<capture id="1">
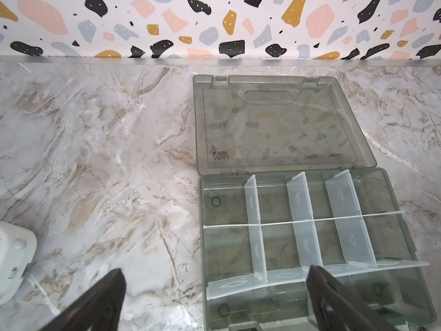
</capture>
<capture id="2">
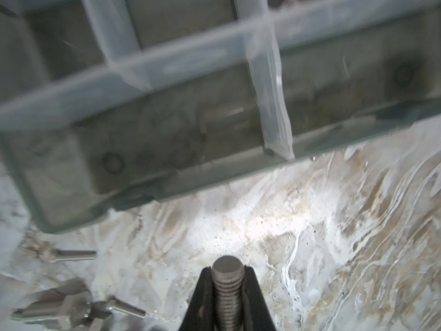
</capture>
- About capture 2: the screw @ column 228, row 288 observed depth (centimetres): 7.8
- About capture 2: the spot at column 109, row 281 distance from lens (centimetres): 17.3
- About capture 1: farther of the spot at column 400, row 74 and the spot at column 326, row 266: spot at column 400, row 74
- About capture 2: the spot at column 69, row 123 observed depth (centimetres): 14.9
